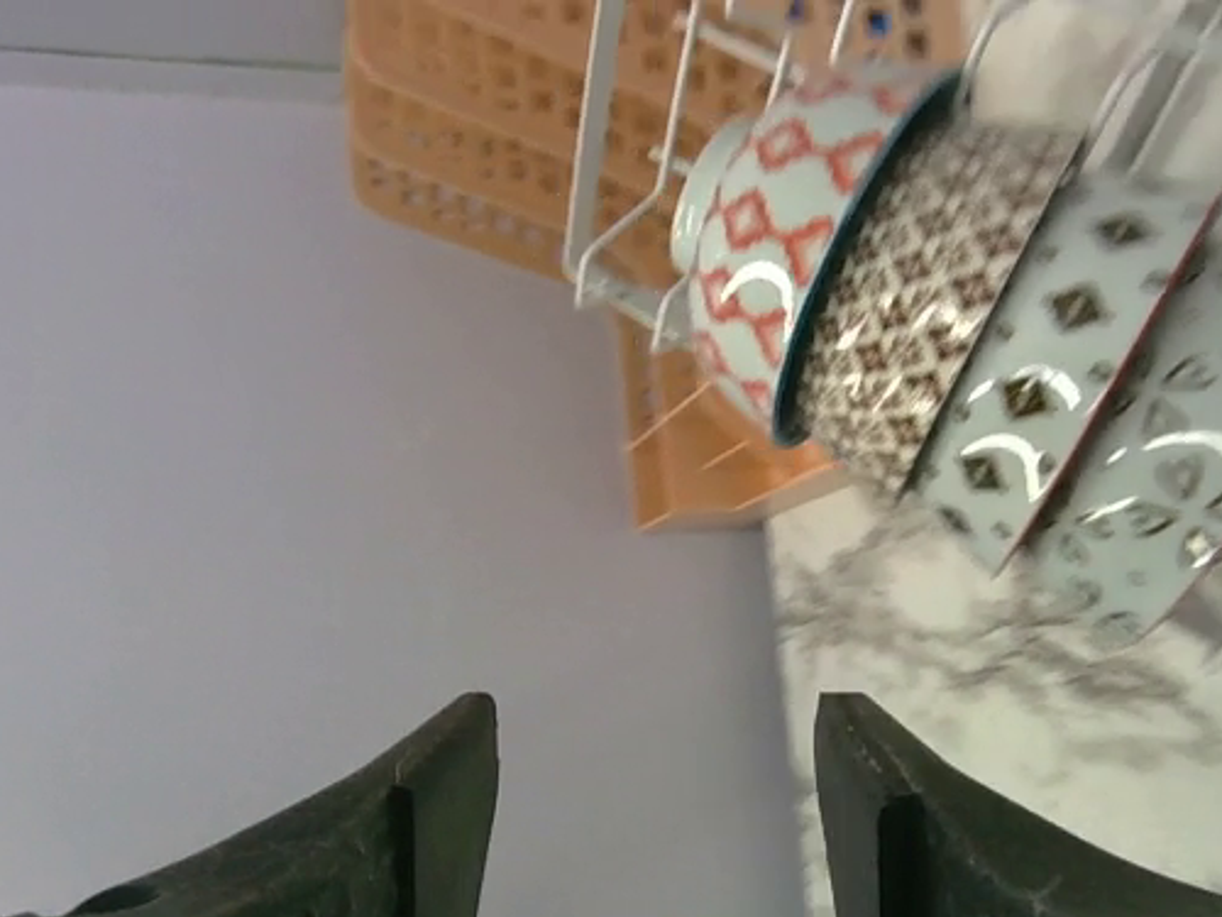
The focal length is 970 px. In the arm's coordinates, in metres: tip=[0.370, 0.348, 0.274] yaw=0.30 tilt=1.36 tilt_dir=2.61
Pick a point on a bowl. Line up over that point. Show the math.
Bowl: at (812, 147)
Where the gripper would land: right of the picture
Gap right in the picture ≈ -0.077 m
Gap up in the picture ≈ 0.120 m
Picture right, in the arm's axes = (cos(yaw), sin(yaw)) = (cos(0.30), sin(0.30)) = (0.955, 0.296)
Picture up, in the arm's axes = (-sin(yaw), cos(yaw)) = (-0.296, 0.955)
Move = gap right × picture right + gap up × picture up = -0.077 × (0.955, 0.296) + 0.120 × (-0.296, 0.955) = (-0.109, 0.092) m
Target = tip + move = (0.370, 0.348) + (-0.109, 0.092) = (0.261, 0.440) m
Length of the move = √((-0.109)² + 0.092²) = 0.143 m
Lined up before the move (within 0.02 m)? 0.143 ≥ 0.02, so no
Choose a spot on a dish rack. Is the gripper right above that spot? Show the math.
Dish rack: at (1189, 50)
Where the gripper would land: right of the picture
Gap right in the picture ≈ -0.138 m
Gap up in the picture ≈ 0.199 m
Picture right, in the arm's axes = (cos(yaw), sin(yaw)) = (cos(0.30), sin(0.30)) = (0.955, 0.296)
Picture up, in the arm's axes = (-sin(yaw), cos(yaw)) = (-0.296, 0.955)
Move = gap right × picture right + gap up × picture up = -0.138 × (0.955, 0.296) + 0.199 × (-0.296, 0.955) = (-0.191, 0.149) m
Target = tip + move = (0.370, 0.348) + (-0.191, 0.149) = (0.179, 0.497) m
Length of the move = √((-0.191)² + 0.149²) = 0.242 m
Lined up (within 0.02 m)? 0.242 ≥ 0.02, so no
